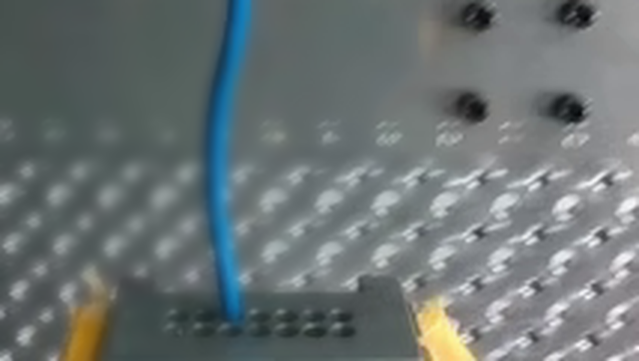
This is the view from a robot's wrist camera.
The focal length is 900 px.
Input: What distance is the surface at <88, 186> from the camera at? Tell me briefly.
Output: I'd estimate 324 mm.
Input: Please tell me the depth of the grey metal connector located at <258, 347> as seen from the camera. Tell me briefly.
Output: Its depth is about 114 mm.
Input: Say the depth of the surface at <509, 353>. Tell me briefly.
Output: 330 mm or so.
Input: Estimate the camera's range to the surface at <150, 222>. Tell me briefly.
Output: Roughly 327 mm.
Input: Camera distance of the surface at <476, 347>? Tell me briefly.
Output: The surface at <476, 347> sits about 331 mm away.
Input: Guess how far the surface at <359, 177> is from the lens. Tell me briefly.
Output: About 314 mm.
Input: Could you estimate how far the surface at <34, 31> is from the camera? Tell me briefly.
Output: The surface at <34, 31> sits about 307 mm away.
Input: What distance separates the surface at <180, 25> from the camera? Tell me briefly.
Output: The camera is 302 mm from the surface at <180, 25>.
